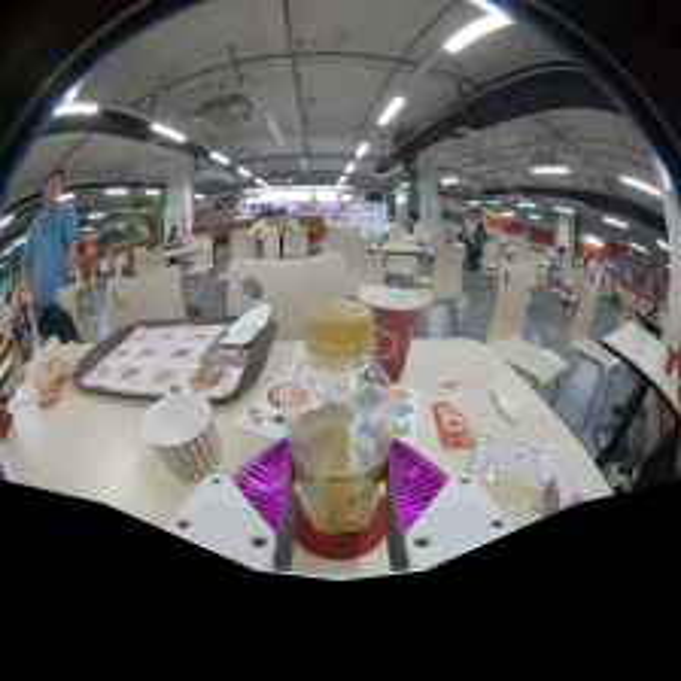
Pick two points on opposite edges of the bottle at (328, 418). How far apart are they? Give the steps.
Actual size ≈ 4.5 cm
Endpoints: (284, 418), (393, 418)
Apparent size = 393 - 284 = 109 px
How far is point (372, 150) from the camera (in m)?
5.936
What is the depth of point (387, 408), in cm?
10.5
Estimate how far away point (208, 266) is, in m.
3.207
